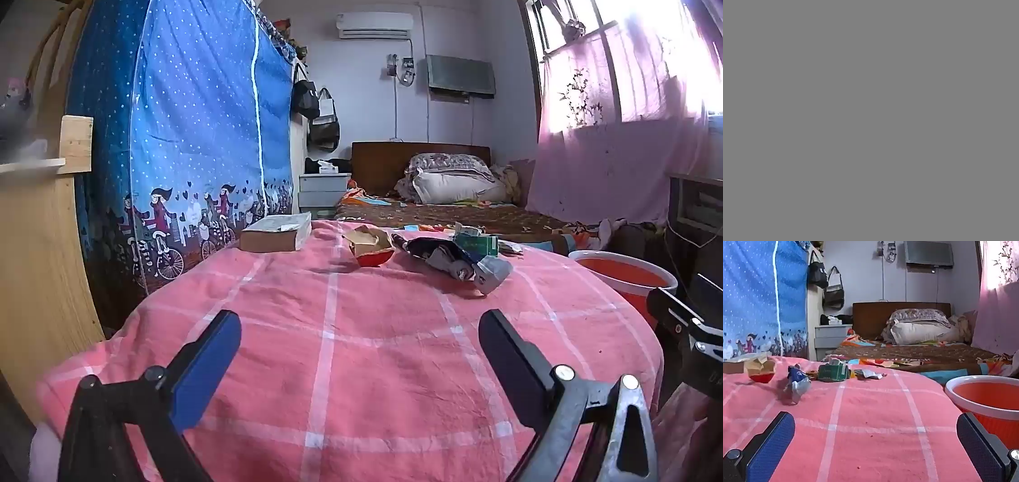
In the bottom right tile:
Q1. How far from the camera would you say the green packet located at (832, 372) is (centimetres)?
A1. The distance from the camera to the green packet located at (832, 372) is 35.3 centimetres.

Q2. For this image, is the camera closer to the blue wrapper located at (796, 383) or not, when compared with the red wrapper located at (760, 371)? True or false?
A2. true

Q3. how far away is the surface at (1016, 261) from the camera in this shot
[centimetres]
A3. The z-distance from the camera to the surface at (1016, 261) is 105.6 centimetres.

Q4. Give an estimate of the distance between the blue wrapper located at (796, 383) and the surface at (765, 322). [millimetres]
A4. A straight line from the blue wrapper located at (796, 383) to the surface at (765, 322) would be 1084 millimetres long.

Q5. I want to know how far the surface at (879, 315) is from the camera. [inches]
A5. The surface at (879, 315) has a depth from the camera of 101.6 inches.

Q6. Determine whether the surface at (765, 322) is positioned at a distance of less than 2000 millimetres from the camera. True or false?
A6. true

